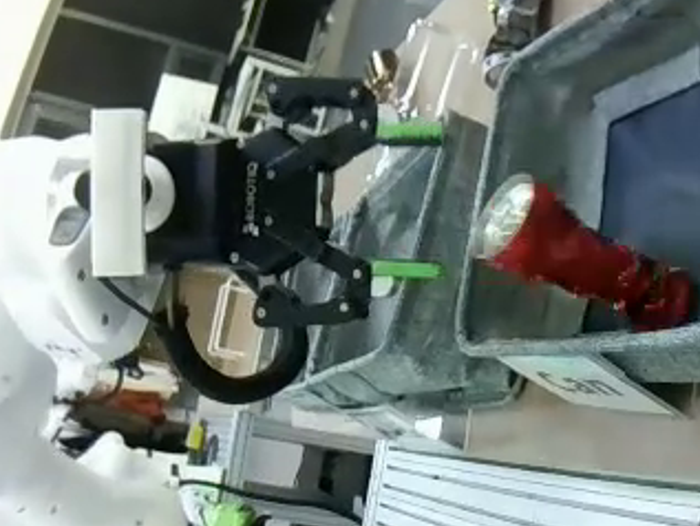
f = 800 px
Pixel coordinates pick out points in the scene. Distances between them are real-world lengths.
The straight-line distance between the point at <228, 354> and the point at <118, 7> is 3.53m.
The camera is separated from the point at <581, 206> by 0.57m.
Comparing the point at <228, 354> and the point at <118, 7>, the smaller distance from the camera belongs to the point at <228, 354>.
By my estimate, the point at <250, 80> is 5.16m from the camera.
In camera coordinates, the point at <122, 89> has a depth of 5.19m.
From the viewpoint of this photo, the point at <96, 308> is 0.42m away.
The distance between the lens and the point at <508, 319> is 0.56m.
